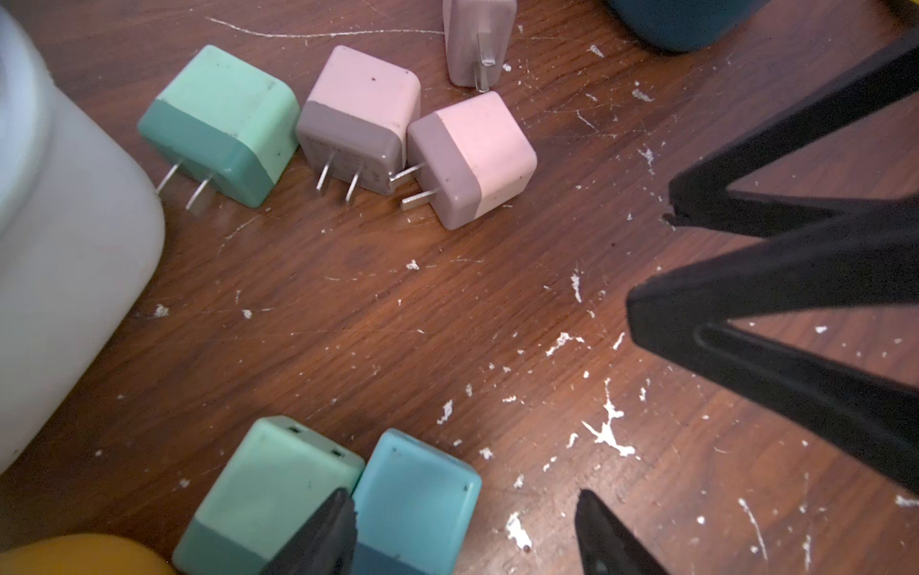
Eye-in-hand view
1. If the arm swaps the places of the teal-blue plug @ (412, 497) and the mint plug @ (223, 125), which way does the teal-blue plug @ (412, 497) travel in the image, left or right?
left
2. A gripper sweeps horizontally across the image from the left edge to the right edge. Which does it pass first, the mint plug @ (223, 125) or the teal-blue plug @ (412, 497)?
the mint plug
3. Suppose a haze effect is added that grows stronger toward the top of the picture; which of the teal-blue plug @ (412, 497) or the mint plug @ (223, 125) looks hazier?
the mint plug
